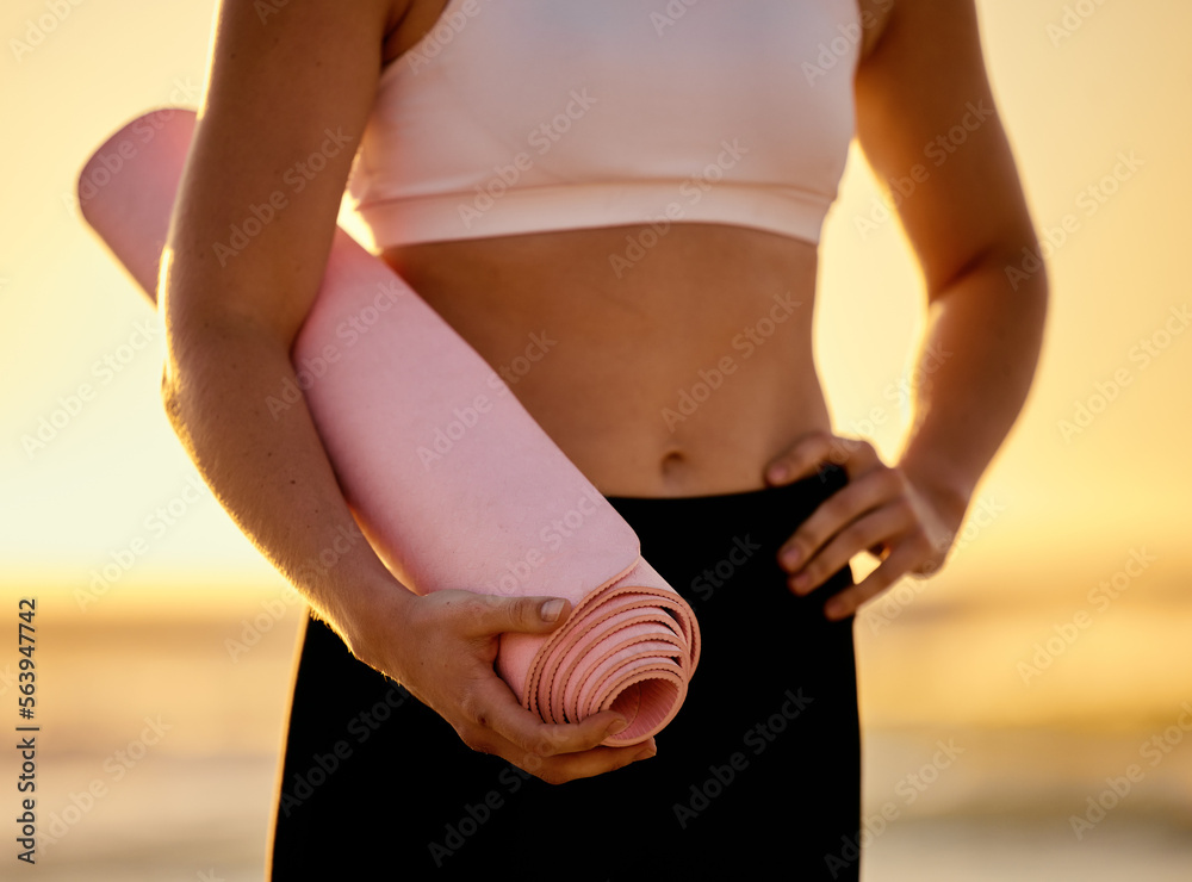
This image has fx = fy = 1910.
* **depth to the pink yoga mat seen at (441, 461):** 109 cm
